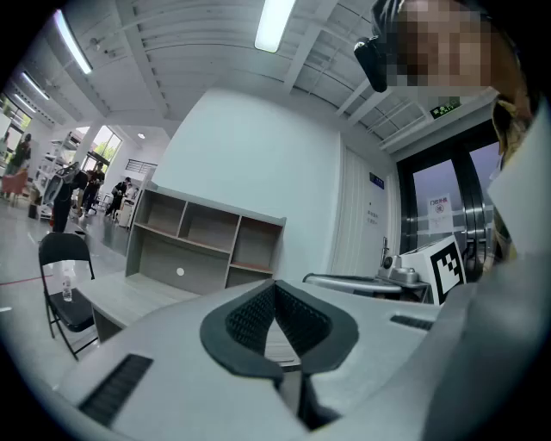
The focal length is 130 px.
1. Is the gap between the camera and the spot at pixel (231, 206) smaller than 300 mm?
Nope
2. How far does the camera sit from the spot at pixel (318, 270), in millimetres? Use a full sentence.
Along the camera's viewing axis, the spot at pixel (318, 270) is 923 mm out.
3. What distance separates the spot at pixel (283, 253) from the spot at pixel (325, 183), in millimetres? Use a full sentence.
The actual distance between the spot at pixel (283, 253) and the spot at pixel (325, 183) is close to 663 mm.
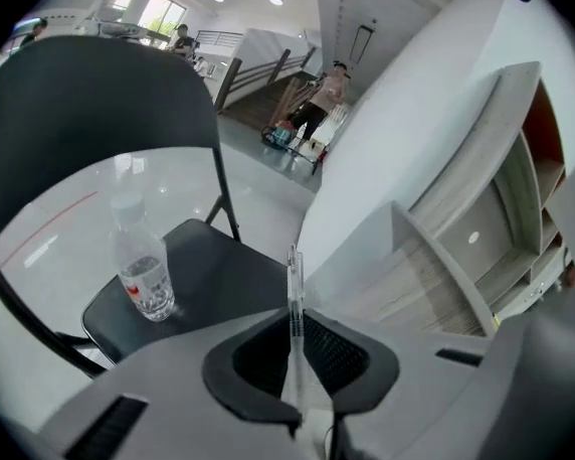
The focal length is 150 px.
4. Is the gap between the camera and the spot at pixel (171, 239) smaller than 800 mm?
Yep
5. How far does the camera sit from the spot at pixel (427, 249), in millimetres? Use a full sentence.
Along the camera's viewing axis, the spot at pixel (427, 249) is 260 mm out.
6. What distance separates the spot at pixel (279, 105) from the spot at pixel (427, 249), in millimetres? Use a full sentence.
The actual distance between the spot at pixel (279, 105) and the spot at pixel (427, 249) is close to 3402 mm.
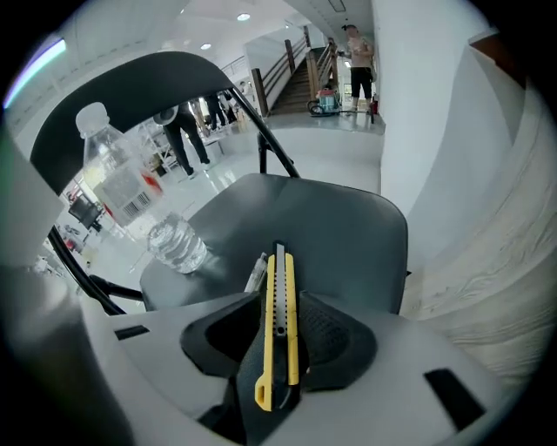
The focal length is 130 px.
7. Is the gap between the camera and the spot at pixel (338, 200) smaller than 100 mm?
Nope
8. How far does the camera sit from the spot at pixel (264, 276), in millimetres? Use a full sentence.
Along the camera's viewing axis, the spot at pixel (264, 276) is 143 mm out.
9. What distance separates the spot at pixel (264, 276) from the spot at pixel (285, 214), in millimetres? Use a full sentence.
The actual distance between the spot at pixel (264, 276) and the spot at pixel (285, 214) is close to 103 mm.
